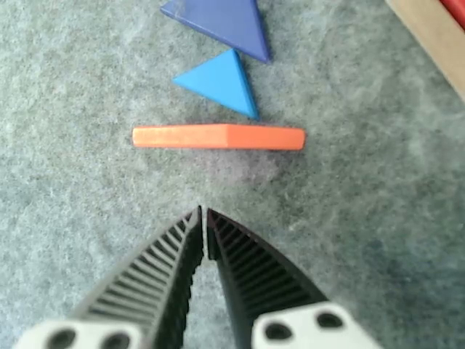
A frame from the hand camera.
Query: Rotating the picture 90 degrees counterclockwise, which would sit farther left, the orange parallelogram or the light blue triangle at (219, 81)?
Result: The light blue triangle.
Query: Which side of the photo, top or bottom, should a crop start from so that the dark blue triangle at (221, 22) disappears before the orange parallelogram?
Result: Top.
